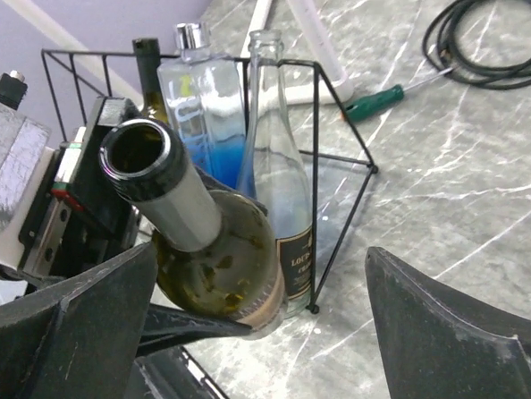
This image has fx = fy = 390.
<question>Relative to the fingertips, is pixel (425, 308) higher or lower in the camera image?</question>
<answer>In the camera image, pixel (425, 308) appears lower than the fingertips.</answer>
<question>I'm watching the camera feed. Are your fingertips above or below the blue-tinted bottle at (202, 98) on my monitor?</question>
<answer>The fingertips appear below the blue-tinted bottle at (202, 98) in the shot.</answer>
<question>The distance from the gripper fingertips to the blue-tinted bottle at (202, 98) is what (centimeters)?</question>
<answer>About 27.5cm from the blue-tinted bottle at (202, 98).</answer>
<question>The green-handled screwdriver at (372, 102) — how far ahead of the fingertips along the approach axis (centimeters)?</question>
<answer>I'd say 35.9cm.</answer>
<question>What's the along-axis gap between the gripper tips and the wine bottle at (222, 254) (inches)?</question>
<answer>1.0in from the fingertips.</answer>
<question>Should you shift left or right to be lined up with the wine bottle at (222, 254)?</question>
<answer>I'm going with left.</answer>
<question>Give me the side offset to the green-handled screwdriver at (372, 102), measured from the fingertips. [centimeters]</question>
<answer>From here, 13.6cm right.</answer>
